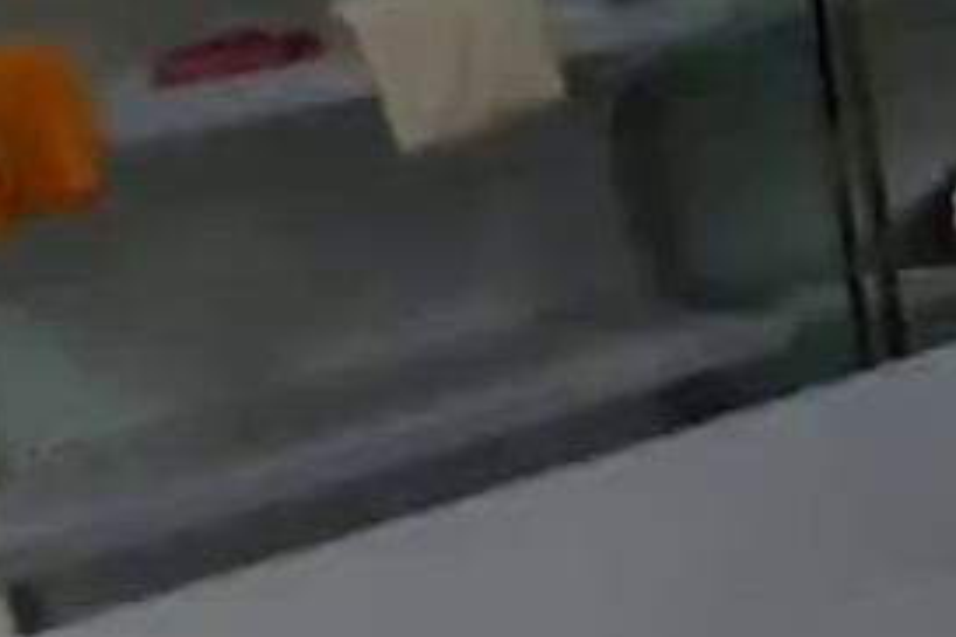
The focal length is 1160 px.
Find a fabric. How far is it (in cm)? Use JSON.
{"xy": [449, 29], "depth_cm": 113.6}
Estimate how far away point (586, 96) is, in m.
1.567
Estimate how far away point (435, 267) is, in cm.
153.8
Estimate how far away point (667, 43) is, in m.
1.253
